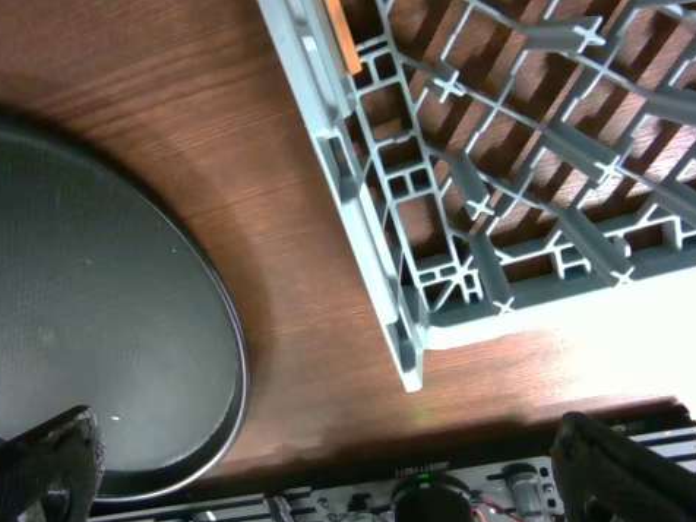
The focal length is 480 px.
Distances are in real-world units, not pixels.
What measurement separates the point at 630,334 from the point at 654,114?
153 millimetres

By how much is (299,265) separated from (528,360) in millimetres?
183

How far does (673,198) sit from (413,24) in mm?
176

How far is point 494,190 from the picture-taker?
298 mm

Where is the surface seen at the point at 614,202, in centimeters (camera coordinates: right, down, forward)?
(16.3, -3.6, 29.7)

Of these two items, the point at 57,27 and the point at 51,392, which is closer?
the point at 57,27

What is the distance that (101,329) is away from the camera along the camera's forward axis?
0.377 m

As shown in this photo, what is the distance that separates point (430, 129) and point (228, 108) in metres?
0.126

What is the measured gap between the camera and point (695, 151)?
0.913 ft

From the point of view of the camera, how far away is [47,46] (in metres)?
0.287

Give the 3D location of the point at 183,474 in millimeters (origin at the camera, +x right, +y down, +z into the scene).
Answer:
(-151, 196, 427)

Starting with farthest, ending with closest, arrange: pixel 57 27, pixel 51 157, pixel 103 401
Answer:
pixel 103 401
pixel 51 157
pixel 57 27

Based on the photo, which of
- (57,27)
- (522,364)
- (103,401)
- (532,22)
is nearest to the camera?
(532,22)

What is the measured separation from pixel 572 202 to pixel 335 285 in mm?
163

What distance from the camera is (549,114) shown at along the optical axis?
0.280m

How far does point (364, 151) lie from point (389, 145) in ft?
0.052

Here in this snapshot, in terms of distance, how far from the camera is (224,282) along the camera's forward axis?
13.77 inches

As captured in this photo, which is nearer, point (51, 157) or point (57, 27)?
point (57, 27)

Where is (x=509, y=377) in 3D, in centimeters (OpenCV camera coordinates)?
(12.2, 8.9, 36.5)

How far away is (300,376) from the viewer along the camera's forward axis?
1.253ft

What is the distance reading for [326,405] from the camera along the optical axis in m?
0.392

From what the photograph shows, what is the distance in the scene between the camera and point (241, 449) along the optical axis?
1.391 feet
